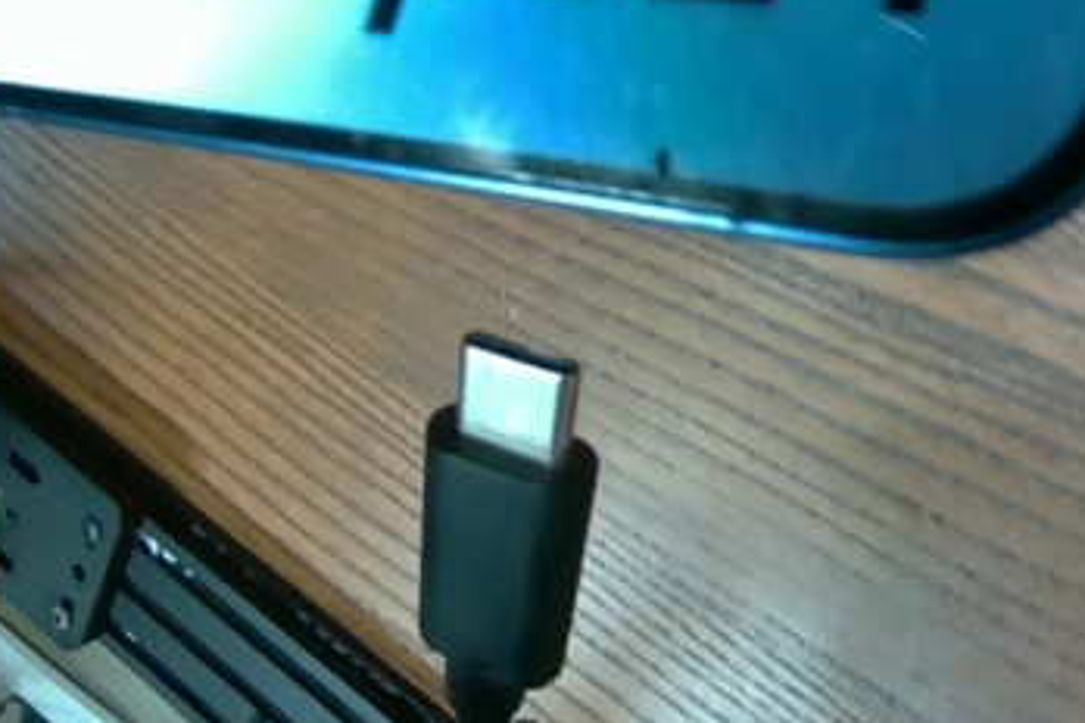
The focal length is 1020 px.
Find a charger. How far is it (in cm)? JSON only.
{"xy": [506, 537], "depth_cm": 8.6}
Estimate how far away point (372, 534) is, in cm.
31.7
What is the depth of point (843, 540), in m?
0.252
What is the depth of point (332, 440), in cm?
31.7
